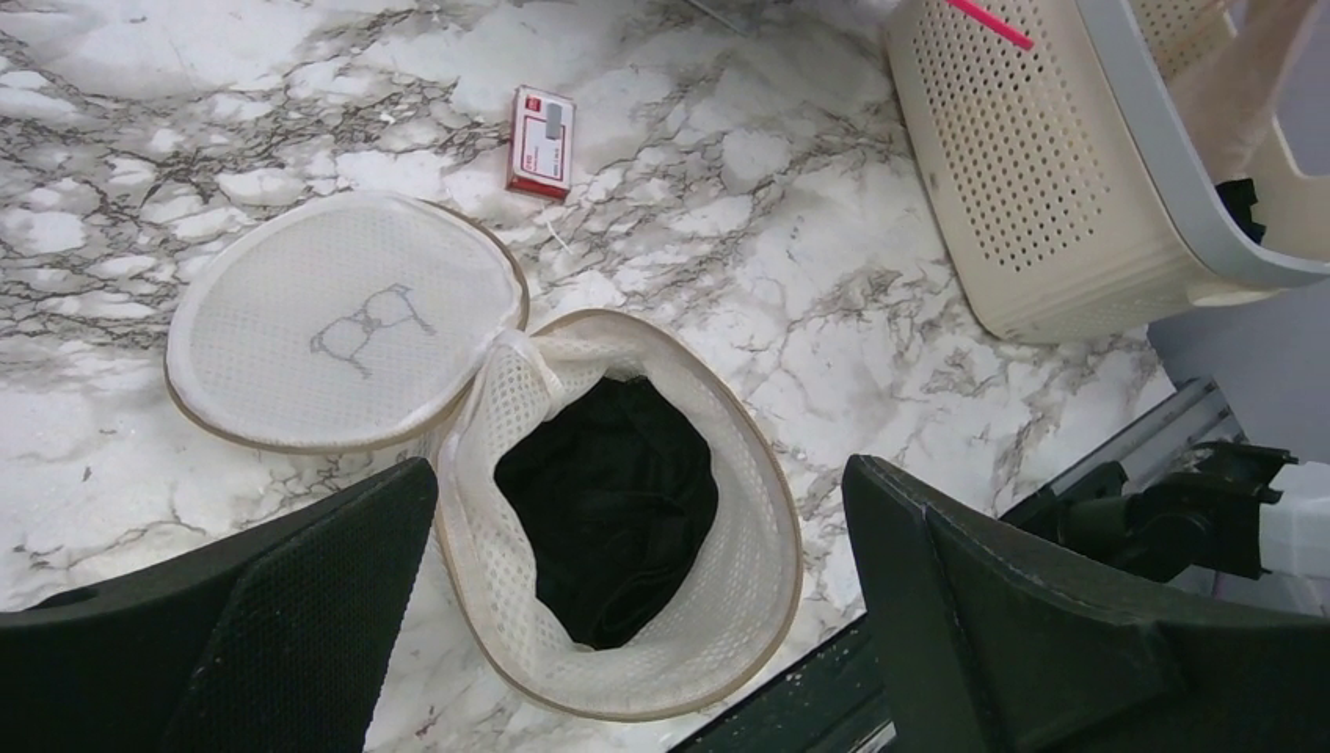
> I'm about to grab the small red-and-white box. How wide is it in mm? Reply in plain English.
That'd be about 36 mm.
> From where the camera stands, is the small red-and-white box or the laundry bag near (348, 344) closer? Reply in plain English.
The closer one is the laundry bag.
> Quick check: how far is the small red-and-white box near (541, 110) from the laundry bag near (348, 344) in mm? Reply in plain English.
roughly 200 mm
